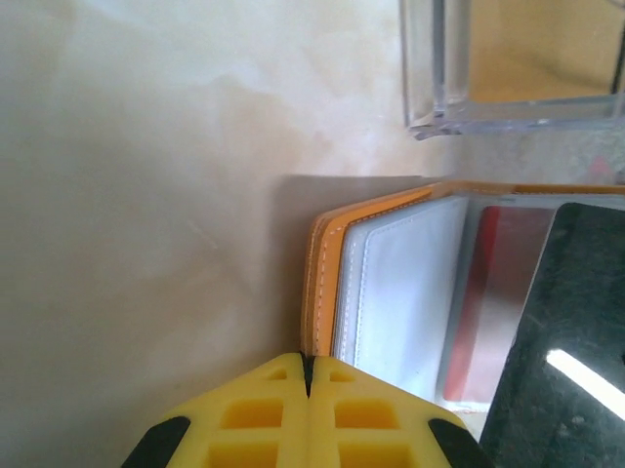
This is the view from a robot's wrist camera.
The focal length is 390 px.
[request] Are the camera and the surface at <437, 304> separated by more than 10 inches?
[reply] No.
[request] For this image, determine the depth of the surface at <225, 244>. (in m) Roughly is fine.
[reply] Around 0.08 metres.
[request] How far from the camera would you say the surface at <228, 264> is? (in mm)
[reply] Around 82 millimetres.
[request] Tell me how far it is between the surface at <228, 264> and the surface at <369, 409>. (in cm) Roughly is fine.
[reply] Around 4 centimetres.
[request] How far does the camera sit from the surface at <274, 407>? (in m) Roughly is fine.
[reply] Around 0.07 metres.
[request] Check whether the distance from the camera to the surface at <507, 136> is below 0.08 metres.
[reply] No.
